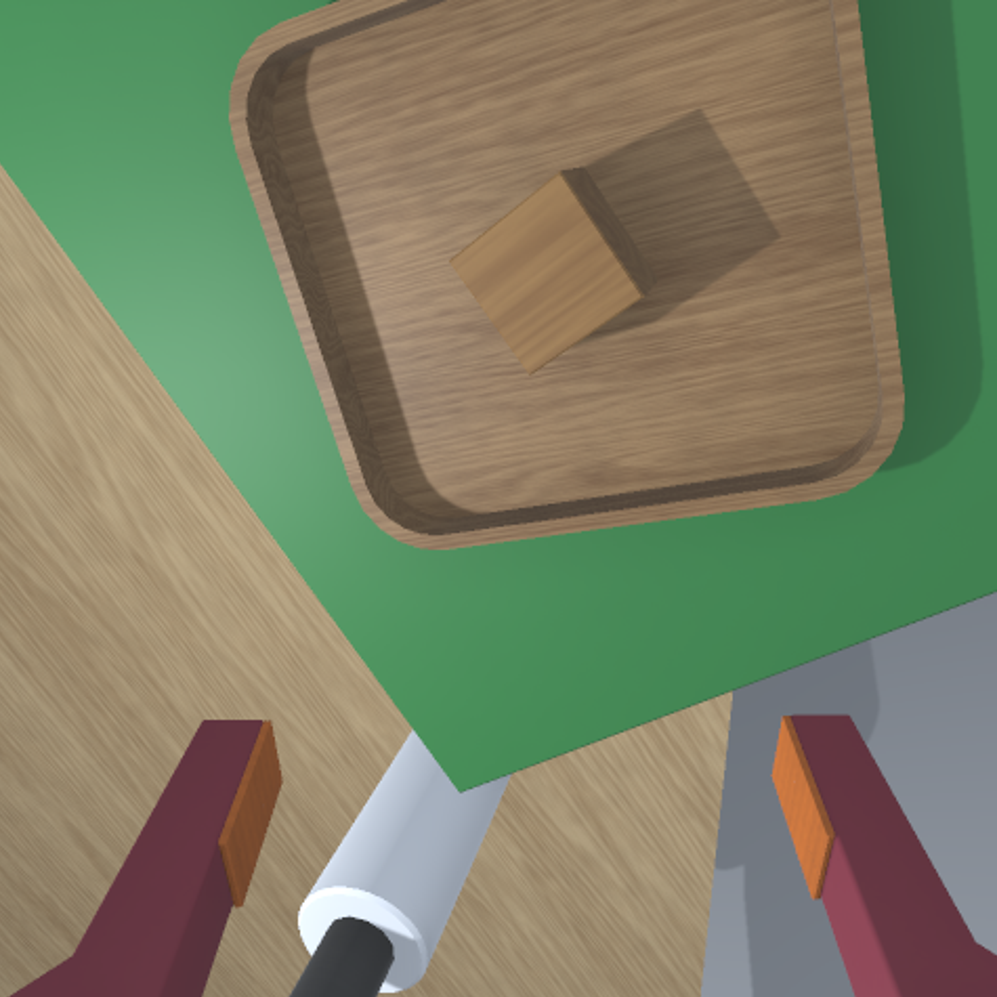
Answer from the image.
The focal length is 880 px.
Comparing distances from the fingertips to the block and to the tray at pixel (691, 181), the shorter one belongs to the block.
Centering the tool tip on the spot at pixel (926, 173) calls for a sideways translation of 153 mm to the right.
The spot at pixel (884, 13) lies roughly 318 mm from the fingertips.
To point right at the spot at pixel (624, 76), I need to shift 39 mm to the right and 64 mm up.
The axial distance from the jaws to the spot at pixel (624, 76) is 298 mm.
